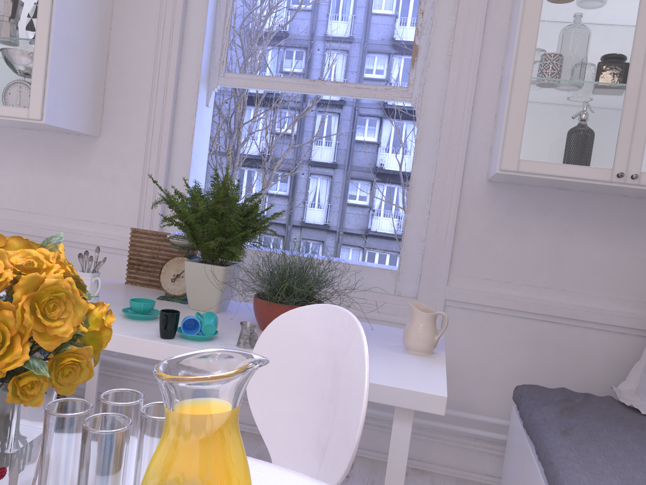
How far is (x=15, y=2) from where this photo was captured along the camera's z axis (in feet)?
7.50

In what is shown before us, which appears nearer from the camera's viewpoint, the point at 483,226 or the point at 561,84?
the point at 561,84

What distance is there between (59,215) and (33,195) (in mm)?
175

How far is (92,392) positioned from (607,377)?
6.98ft

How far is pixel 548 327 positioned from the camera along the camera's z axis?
7.53 feet

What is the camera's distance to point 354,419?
1005mm

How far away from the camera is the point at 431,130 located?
7.85 ft

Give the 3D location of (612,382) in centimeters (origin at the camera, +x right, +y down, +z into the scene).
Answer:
(117, 56, 225)

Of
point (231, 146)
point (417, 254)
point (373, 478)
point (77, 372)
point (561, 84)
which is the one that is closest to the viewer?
point (77, 372)

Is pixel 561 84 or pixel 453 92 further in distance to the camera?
pixel 453 92

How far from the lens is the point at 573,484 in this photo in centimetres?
131

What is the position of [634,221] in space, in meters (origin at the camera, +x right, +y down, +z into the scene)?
(1.23, -0.08, 2.21)

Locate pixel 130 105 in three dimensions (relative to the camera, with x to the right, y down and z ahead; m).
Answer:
(-0.91, -0.65, 2.63)

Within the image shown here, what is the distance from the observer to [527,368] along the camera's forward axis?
7.61 feet

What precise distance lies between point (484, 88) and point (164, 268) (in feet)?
4.85

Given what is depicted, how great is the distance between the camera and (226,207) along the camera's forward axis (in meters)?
1.86

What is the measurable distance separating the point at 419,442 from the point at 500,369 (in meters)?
0.47

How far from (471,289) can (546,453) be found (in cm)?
89

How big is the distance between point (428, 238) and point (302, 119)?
3.78 meters

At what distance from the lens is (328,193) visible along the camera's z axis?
5.86 meters

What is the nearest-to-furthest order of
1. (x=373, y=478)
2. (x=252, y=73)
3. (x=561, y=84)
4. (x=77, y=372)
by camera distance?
(x=77, y=372) → (x=561, y=84) → (x=373, y=478) → (x=252, y=73)

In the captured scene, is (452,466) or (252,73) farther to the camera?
(252,73)

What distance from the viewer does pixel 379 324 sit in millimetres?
2437
